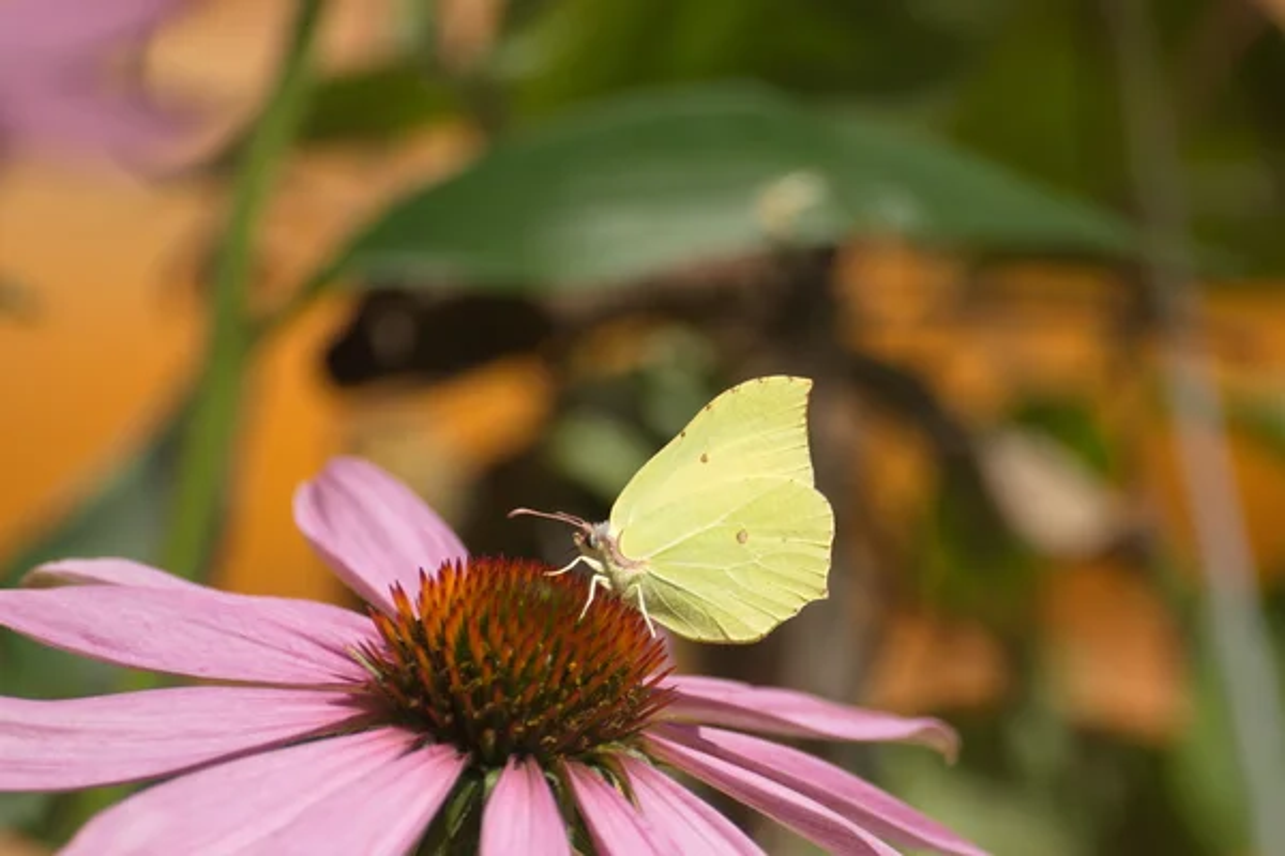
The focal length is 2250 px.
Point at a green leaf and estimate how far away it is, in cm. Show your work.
Position in the image: (701, 195)
Endpoints: (341, 253), (1119, 221)
Size in the image = √((1119 - 341)² + (253 - 221)²) = 779 px
Actual size ≈ 13.2 cm
Depth = focal length × actual size / size in the image = 2250 × 13.2 / 779 = 38.1 cm
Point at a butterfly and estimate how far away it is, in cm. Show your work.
Position in the image: (720, 523)
Endpoints: (587, 608), (810, 381)
Size in the image = √((810 - 587)² + (608 - 381)²) = 318 px
Actual size ≈ 3.5 cm
Depth = focal length × actual size / size in the image = 2250 × 3.5 / 318 = 24.8 cm
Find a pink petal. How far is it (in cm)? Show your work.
Position in the image: (797, 715)
Endpoints: (675, 698), (958, 739)
Size in the image = √((958 - 675)² + (739 - 698)²) = 286 px
Actual size ≈ 3.2 cm
Depth = focal length × actual size / size in the image = 2250 × 3.2 / 286 = 25.2 cm
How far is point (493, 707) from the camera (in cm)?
23.8
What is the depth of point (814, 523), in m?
0.245
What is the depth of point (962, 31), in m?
0.565
